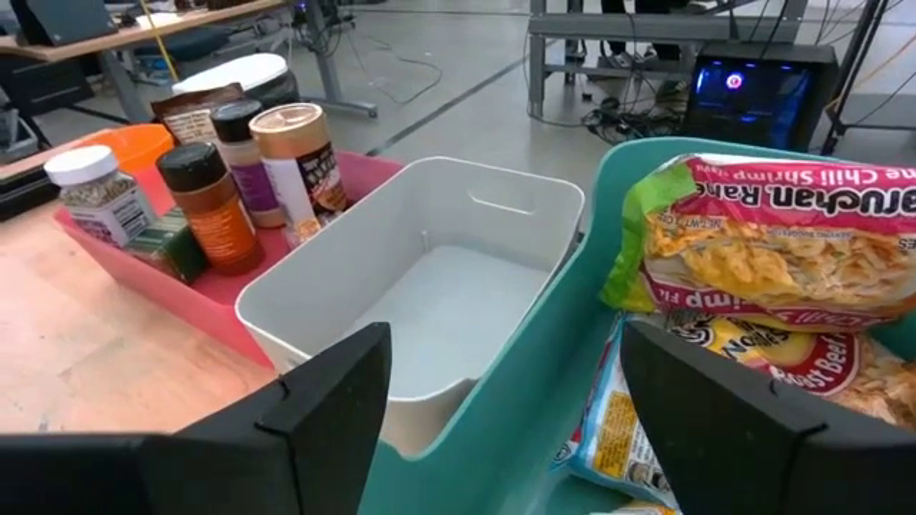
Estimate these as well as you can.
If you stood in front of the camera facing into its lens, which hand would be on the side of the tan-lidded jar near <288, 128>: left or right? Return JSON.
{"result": "right"}

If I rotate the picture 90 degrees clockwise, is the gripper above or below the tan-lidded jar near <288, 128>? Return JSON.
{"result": "below"}

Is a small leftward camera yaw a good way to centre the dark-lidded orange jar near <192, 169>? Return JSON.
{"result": "yes"}

